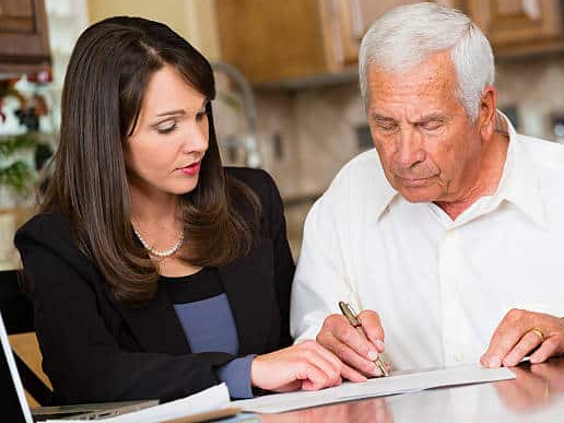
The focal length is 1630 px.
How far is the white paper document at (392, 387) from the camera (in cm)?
161.6
